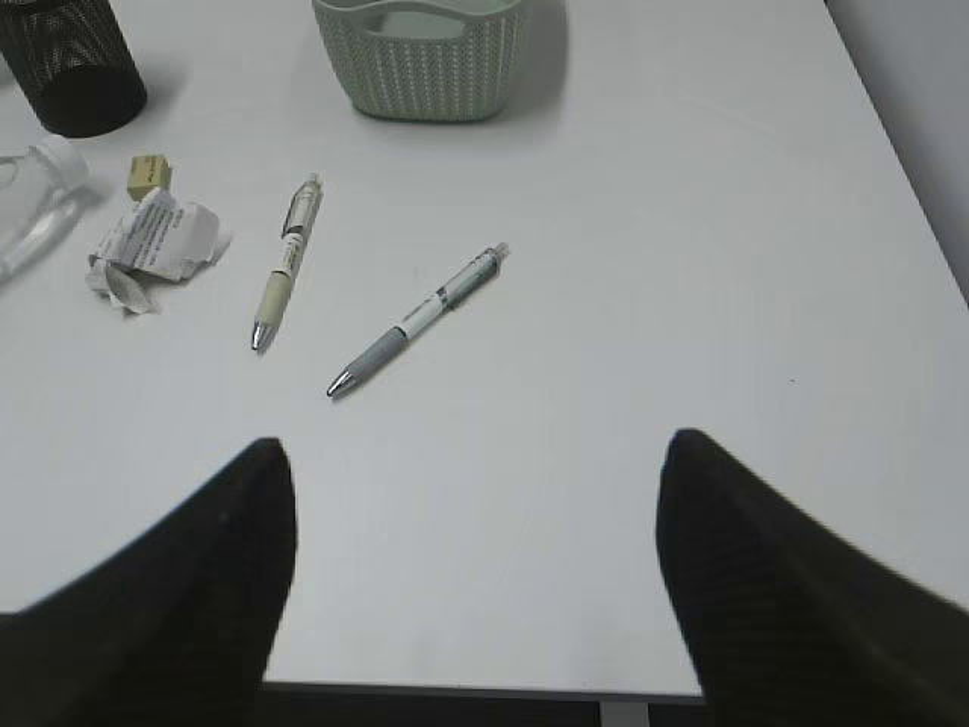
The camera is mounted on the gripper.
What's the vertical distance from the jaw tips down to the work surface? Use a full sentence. To bring its tips level with the work surface, the hand must descend 21.9 centimeters.
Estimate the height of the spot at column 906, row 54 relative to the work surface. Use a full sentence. Relative to the work surface, the height of the spot at column 906, row 54 is 2.6 centimeters.
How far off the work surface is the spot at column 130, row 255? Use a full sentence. Relative to the work surface, the height of the spot at column 130, row 255 is 2.6 centimeters.
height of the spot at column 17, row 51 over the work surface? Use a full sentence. The spot at column 17, row 51 is 6.3 centimeters above the work surface.
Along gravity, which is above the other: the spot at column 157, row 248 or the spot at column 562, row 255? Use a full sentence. The one that's higher is the spot at column 157, row 248.
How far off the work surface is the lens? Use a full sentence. The camera is 33.0 centimeters above the work surface.
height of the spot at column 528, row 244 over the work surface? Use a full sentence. The spot at column 528, row 244 is 0.0 centimeters above the work surface.
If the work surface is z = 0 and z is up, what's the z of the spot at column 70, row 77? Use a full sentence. Measured up from the work surface, the spot at column 70, row 77 is at 4.0 centimeters.
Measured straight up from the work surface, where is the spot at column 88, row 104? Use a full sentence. Measured up from the work surface, the spot at column 88, row 104 is at 2.1 centimeters.
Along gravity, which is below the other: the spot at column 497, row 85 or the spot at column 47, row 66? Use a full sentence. Of the spot at column 497, row 85 and the spot at column 47, row 66, the spot at column 497, row 85 is lower.
